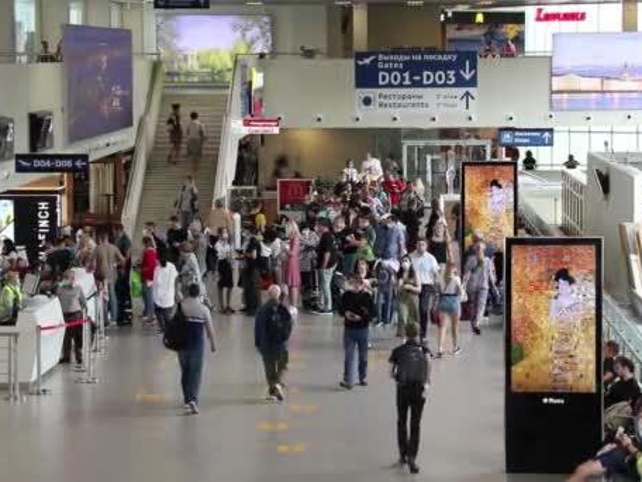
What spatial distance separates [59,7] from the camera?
107ft

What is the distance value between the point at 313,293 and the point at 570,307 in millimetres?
10730

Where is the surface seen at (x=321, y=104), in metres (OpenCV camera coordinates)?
(0.02, -3.34, 39.56)

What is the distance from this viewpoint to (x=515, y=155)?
128 feet

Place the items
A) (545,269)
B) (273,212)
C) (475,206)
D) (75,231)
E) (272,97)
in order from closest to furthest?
(545,269) → (475,206) → (75,231) → (273,212) → (272,97)

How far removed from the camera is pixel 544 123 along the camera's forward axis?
40.1m

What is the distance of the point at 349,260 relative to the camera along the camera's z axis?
23.0 m

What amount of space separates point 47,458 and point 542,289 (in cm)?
467

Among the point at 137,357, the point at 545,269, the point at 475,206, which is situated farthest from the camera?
the point at 475,206

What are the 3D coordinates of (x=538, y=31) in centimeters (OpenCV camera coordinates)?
(753, -724, 5568)

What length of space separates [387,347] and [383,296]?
57.4 inches

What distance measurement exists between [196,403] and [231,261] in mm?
7319

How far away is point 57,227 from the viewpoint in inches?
1315

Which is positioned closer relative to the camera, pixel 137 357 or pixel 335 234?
pixel 137 357

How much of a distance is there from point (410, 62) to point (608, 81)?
6511mm

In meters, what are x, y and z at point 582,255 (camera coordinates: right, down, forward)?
(2.23, 0.13, 13.72)

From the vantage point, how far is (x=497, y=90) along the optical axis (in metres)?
39.9

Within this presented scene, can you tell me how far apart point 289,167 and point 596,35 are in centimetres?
1112

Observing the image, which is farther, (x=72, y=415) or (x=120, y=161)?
(x=120, y=161)

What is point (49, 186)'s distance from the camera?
35.0m

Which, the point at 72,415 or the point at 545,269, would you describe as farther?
the point at 72,415

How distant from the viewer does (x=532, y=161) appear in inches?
1685

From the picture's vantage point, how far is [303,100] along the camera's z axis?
39532mm
